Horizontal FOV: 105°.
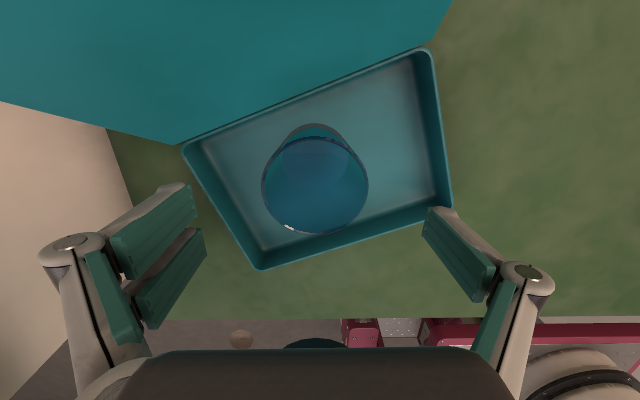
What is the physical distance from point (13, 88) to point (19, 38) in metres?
0.029

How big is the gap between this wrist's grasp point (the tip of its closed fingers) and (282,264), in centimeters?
12.7

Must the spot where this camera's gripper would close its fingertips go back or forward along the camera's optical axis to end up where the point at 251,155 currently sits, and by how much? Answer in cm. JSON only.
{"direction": "forward", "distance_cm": 9.3}

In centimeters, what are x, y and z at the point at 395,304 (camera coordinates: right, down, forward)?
(9.8, 13.6, 31.8)

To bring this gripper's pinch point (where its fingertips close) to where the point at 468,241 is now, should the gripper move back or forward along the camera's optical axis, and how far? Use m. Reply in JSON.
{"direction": "back", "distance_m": 0.032}

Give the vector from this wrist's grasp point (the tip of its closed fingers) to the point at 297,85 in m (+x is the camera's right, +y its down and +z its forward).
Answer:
(-0.011, -0.086, 0.027)

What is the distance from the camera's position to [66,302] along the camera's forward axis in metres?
0.061

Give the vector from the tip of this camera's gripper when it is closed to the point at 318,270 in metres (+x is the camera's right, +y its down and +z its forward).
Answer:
(0.002, 0.073, 0.159)

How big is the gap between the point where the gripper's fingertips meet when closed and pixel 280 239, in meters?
0.144

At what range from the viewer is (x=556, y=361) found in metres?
0.365

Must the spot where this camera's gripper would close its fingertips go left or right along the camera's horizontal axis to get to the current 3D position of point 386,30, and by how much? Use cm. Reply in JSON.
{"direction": "right", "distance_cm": 4.0}

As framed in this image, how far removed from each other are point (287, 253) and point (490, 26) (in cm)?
26.0

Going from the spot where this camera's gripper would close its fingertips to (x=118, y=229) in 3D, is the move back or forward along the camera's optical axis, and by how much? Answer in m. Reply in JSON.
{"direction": "back", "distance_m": 0.048}

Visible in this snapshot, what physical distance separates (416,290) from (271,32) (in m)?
0.310

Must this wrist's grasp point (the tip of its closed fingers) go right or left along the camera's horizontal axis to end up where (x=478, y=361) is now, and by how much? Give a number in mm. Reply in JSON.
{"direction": "right", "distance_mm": 17}

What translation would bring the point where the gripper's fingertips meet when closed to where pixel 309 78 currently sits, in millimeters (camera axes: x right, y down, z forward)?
(-3, -89, 23)

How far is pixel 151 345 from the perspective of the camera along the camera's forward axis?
157.8cm

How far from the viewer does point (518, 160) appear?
9.31 inches

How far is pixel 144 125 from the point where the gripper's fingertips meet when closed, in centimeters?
11.6

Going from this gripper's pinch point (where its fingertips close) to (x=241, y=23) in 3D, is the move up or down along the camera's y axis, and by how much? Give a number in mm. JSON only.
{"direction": "up", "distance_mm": 81}
